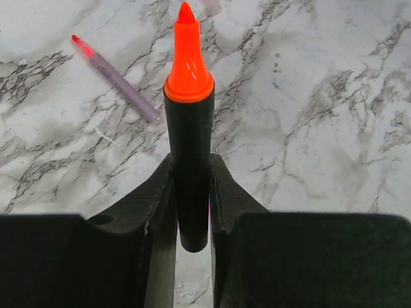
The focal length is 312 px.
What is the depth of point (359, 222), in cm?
3.5
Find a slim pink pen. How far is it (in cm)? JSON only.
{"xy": [115, 76], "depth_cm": 26.7}
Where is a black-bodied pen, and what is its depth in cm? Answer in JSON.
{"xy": [188, 126], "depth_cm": 9.9}
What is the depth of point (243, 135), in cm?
30.6
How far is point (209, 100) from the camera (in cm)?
9.8
